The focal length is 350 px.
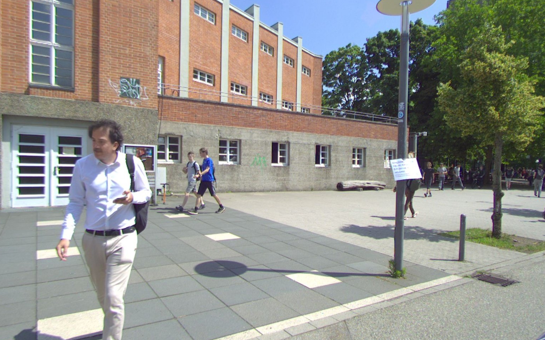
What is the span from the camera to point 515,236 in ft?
28.4

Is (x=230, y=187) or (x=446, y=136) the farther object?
(x=446, y=136)

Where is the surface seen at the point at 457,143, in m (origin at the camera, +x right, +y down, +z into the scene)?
(16.07, -2.20, 31.38)

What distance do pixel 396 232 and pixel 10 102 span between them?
10539mm

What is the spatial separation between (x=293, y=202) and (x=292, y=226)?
16.2ft

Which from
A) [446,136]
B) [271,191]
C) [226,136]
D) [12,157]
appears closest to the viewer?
[12,157]

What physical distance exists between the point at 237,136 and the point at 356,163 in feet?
28.1

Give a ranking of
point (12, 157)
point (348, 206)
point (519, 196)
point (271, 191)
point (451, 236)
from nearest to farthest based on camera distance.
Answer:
point (451, 236)
point (12, 157)
point (348, 206)
point (271, 191)
point (519, 196)

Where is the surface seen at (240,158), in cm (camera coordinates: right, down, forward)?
(-152, -55, 1687)

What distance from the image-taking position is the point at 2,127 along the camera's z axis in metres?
9.46

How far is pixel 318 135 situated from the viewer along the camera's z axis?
64.3 ft

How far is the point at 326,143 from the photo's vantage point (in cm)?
1996

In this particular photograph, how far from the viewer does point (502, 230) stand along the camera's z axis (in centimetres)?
933

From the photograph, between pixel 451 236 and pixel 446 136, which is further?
pixel 446 136

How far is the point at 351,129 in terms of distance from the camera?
829 inches

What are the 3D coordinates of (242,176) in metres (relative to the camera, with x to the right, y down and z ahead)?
(-1.44, 0.31, 16.87)

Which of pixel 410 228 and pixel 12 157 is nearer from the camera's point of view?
pixel 410 228

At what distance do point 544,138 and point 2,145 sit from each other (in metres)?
32.3

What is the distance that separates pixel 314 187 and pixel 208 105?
7.38 meters

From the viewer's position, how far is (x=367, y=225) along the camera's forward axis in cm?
907

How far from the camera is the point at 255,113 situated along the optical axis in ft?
56.5

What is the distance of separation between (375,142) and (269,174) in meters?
8.18

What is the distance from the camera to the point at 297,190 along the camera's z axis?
61.7 ft
